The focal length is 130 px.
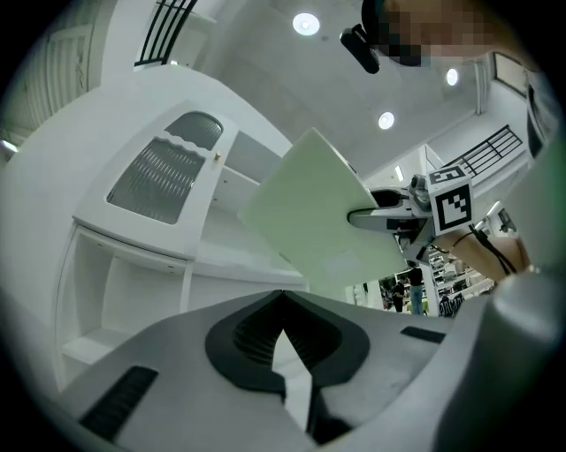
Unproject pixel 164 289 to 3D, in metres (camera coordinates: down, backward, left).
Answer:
(0.212, -0.332, 0.393)

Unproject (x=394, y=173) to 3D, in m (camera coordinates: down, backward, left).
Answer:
(-2.179, -4.427, -4.657)

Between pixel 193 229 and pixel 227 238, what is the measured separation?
304 millimetres

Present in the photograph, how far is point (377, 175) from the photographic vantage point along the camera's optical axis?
487.9 cm

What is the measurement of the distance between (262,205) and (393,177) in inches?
260.98

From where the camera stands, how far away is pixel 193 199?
0.955 ft

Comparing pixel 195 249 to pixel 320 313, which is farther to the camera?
pixel 195 249

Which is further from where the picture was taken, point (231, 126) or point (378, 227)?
point (231, 126)

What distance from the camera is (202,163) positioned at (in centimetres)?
34.6

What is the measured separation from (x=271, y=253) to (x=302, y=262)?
41.6 cm

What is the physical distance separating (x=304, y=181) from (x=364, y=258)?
7.27 inches

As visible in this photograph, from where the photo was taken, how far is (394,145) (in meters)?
3.839

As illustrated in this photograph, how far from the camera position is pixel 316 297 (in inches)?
3.61

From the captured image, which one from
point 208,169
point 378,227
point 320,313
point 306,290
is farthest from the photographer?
point 306,290

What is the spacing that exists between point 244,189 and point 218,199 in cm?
13.5

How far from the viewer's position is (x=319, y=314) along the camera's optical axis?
6.8 cm

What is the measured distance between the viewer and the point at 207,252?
1.590ft

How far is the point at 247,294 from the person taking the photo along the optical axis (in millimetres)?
532

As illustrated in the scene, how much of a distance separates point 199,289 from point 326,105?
17.638 ft

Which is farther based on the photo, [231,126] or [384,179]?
[384,179]

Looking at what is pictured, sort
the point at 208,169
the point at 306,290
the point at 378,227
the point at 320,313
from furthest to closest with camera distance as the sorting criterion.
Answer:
the point at 306,290 > the point at 208,169 > the point at 378,227 > the point at 320,313

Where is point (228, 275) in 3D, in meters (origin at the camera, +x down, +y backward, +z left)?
(0.182, -0.443, 0.196)

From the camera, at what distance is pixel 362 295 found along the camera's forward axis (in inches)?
44.93
